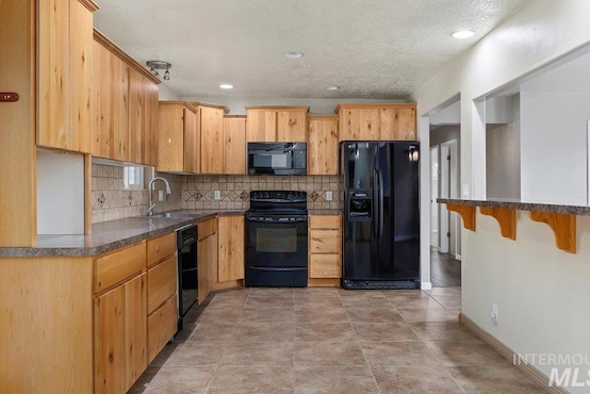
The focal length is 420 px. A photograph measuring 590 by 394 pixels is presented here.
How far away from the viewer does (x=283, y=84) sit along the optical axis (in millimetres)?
4748

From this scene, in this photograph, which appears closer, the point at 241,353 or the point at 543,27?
the point at 543,27

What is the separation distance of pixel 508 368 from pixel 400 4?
2.44m

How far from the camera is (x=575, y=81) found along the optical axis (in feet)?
13.4

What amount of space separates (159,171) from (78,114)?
2437 millimetres

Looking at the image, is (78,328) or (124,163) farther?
(124,163)

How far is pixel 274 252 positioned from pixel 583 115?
378 centimetres

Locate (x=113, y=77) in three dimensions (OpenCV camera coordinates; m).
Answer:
(-1.18, -0.78, 2.72)

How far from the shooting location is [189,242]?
3.49 meters

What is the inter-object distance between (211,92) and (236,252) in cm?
201

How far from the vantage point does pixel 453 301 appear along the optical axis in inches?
171

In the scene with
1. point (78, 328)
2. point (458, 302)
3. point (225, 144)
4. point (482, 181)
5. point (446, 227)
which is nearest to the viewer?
point (78, 328)

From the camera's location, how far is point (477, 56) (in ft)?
10.9

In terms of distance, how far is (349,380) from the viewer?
8.38ft

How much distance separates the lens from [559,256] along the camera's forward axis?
2.28 m

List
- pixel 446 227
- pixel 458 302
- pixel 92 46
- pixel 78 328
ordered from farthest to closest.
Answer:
pixel 446 227 → pixel 458 302 → pixel 92 46 → pixel 78 328

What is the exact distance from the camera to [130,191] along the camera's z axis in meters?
3.87

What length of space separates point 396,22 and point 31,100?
2.33 metres

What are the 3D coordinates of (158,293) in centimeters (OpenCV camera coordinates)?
(-90, 63, 277)

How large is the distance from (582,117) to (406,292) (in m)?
2.73

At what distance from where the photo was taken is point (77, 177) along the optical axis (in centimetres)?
232

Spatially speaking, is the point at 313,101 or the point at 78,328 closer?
the point at 78,328

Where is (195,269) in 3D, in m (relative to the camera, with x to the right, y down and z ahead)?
(-0.89, 0.65, 3.75)
